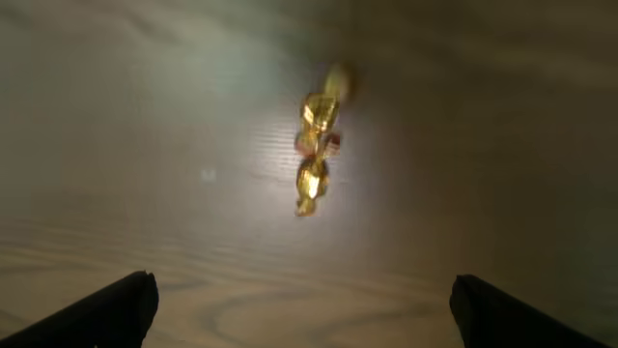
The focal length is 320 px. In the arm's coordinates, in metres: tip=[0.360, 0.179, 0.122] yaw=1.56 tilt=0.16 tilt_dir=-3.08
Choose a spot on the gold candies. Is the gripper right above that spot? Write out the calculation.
Gold candies: at (314, 145)
Where the gripper would land: (312, 160)
Offset right in the picture ~ 0.000 m
Offset up in the picture ~ 0.009 m
Picture right, in the arm's axes = (cos(yaw), sin(yaw)) = (cos(1.56), sin(1.56)) = (0.011, 1.000)
Picture up, in the arm's axes = (-sin(yaw), cos(yaw)) = (-1.000, 0.011)
Move = offset right * picture right + offset up * picture up = 0.000 * (0.011, 1.000) + 0.009 * (-1.000, 0.011) = (-0.009, 0.000) m
New position = tip + move = (0.360, 0.179) + (-0.009, 0.000) = (0.351, 0.179) m
Distance to move = sqrt((-0.009)**2 + 0.000**2) = 0.009 m
Lined up (within 0.02 m)? 0.009 < 0.02, so yes
